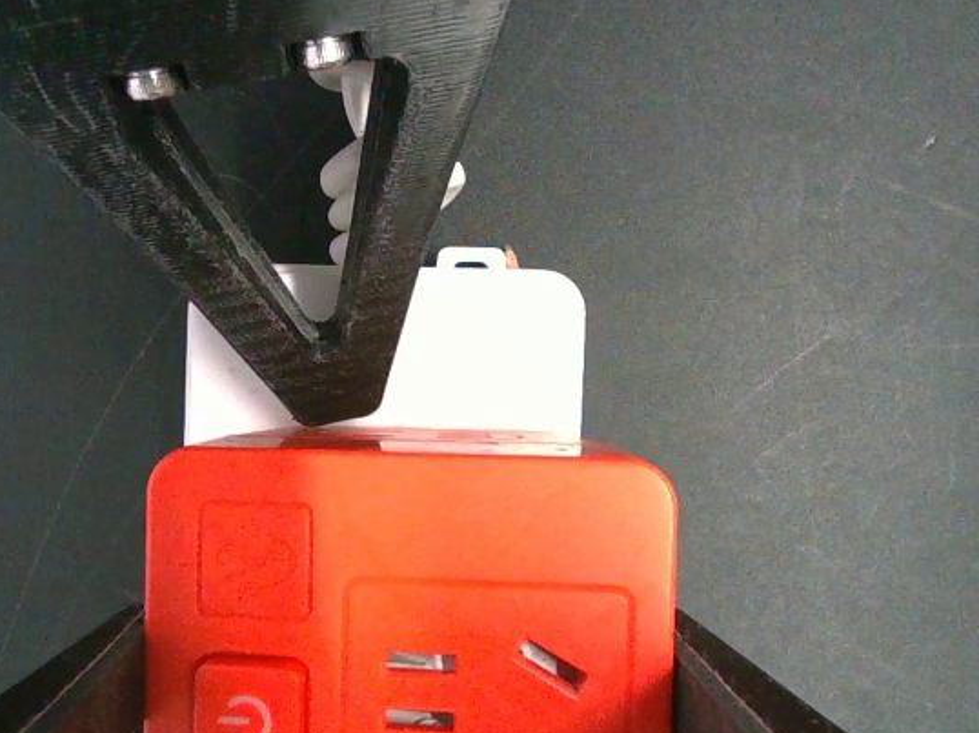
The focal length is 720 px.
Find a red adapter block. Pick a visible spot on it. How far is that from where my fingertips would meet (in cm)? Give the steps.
Where the fingertips would meet: pixel (402, 645), depth ~ 9.6 cm
Red adapter block: pixel (410, 628), depth ~ 7.7 cm
Ahead = object depth - fingertip depth = 7.7 - 9.6 = -1.9 cm
Right of the fingertips ~ 0.1 cm
Down from the fingertips ~ -0.8 cm
Total distance = sqrt(ahead**2 + right**2 + down**2) = sqrt((-1.9)**2 + 0.1**2 + (-0.8)**2) = 2.1 cm
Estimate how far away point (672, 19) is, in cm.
16.1
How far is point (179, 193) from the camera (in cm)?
9.4
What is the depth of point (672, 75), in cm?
16.2
